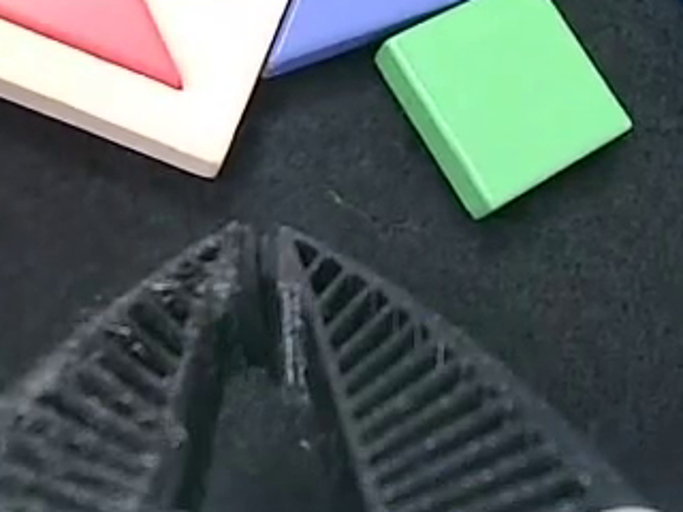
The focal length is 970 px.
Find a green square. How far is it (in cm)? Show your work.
Position in the image: (494, 80)
Edge pixels: (451, 8), (553, 174)
Size in the image = √((553 - 451)² + (174 - 8)²) = 195 px
Physical size ≈ 3.5 cm
Depth = focal length × physical size / size in the image = 970 × 3.5 / 195 = 17.4 cm
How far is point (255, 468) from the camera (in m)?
0.15
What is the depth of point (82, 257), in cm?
15.4
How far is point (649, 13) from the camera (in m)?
0.20
